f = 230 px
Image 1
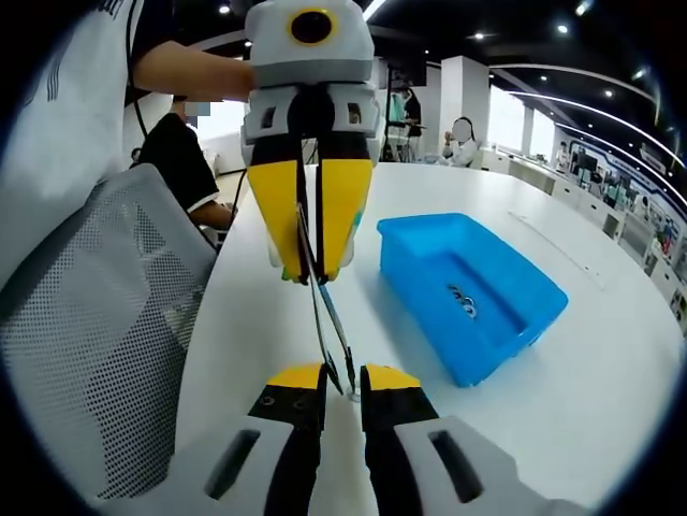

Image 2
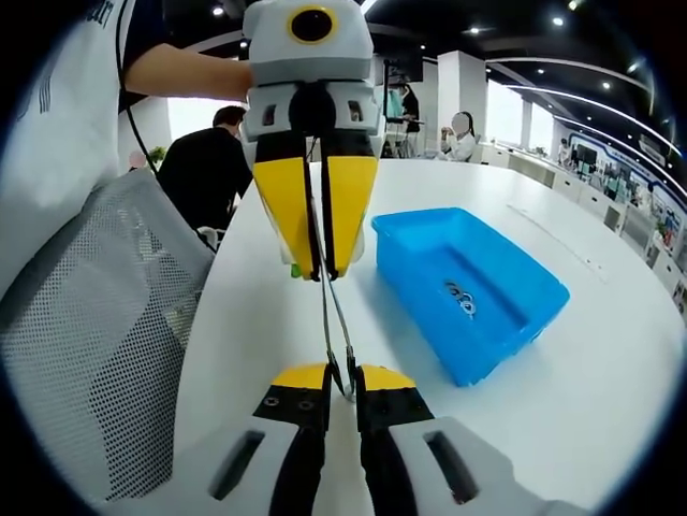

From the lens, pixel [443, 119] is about 3264 millimeters away.
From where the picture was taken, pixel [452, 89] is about 2778 millimeters away.
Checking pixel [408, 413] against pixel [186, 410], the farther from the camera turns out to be pixel [186, 410].
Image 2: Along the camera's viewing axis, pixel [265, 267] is 242 millimeters out.
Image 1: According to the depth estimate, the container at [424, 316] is 167 millimeters from the camera.
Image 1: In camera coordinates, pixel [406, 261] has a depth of 181 millimeters.
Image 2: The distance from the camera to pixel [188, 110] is 2822 millimeters.
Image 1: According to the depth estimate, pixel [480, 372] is 110 millimeters from the camera.
